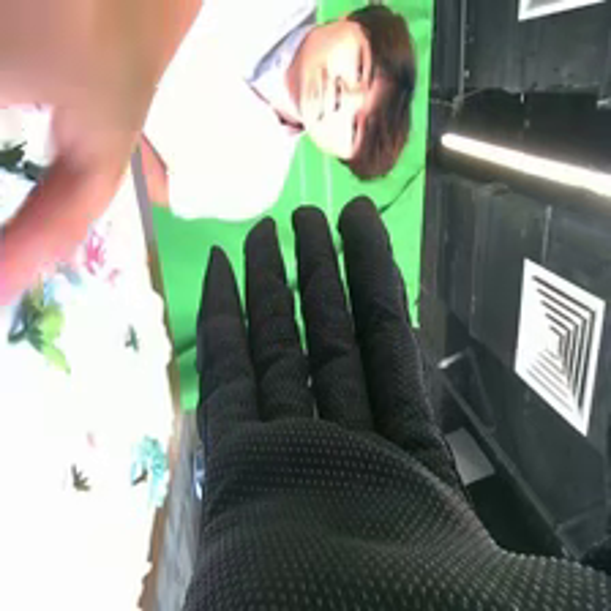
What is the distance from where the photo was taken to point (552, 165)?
1707 millimetres

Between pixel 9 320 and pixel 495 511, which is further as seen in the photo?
pixel 495 511

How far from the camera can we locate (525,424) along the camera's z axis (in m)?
2.350

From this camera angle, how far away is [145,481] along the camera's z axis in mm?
314

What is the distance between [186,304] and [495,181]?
213.0cm

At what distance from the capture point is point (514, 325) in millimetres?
2089

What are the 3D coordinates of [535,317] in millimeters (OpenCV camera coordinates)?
(1443, 52, 1938)

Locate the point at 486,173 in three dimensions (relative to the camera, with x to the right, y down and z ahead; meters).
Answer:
(1.321, -0.542, 2.266)

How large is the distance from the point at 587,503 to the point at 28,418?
275.3 centimetres

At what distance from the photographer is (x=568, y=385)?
1792 mm

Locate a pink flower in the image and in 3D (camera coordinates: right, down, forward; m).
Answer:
(96, 252), at (-0.178, -0.024, 0.257)

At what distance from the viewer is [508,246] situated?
2087 millimetres

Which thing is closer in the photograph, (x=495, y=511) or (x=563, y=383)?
(x=563, y=383)

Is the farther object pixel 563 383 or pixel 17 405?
pixel 563 383

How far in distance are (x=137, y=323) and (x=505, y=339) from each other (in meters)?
2.416

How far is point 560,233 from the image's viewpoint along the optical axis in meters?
1.787

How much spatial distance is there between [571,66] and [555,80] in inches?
3.45

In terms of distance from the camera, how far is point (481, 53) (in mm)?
2199
